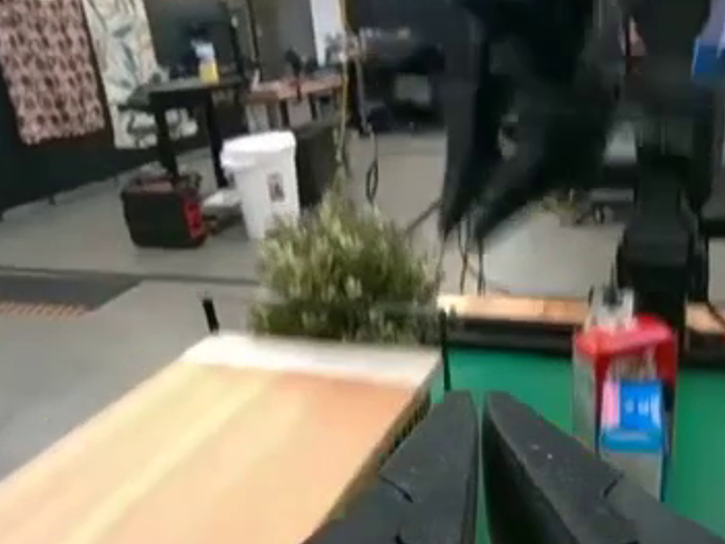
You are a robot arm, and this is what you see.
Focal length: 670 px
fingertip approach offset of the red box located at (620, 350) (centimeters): 38.0
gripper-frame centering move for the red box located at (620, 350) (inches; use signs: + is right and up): (+5.8, -6.2)
